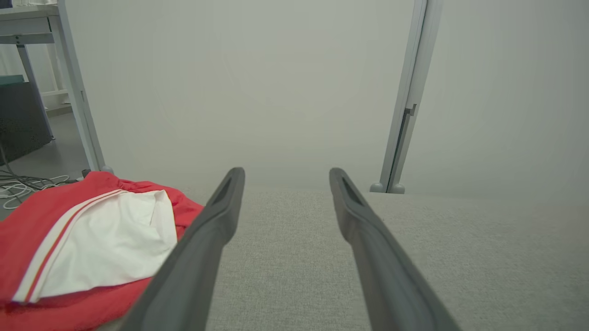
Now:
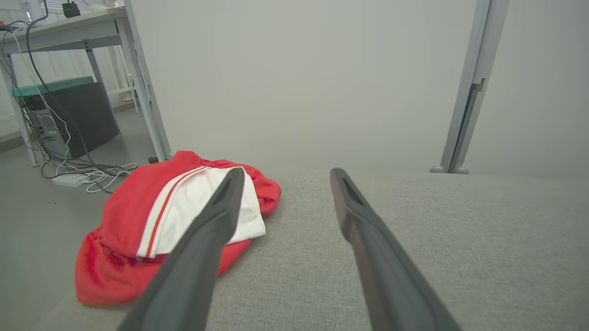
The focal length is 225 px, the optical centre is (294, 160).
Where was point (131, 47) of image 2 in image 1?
[64, 47]
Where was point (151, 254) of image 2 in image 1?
[32, 298]
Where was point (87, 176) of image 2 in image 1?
[6, 190]
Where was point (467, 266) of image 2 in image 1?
hidden
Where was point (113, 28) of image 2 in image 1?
[45, 25]
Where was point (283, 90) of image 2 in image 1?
[230, 105]
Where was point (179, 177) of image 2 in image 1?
[84, 203]
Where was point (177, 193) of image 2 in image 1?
[77, 223]
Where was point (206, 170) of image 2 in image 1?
[120, 194]
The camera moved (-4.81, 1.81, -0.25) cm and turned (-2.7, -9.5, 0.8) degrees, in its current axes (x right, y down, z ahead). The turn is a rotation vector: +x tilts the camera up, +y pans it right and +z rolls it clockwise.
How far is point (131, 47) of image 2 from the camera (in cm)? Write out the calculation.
Match in image 1: (64, 47)
Lens distortion: too large to triangulate
Depth by eye ≈ 77.1 cm
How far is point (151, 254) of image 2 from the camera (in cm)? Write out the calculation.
Match in image 1: (32, 298)
Lens distortion: too large to triangulate
Depth by eye ≈ 21.3 cm
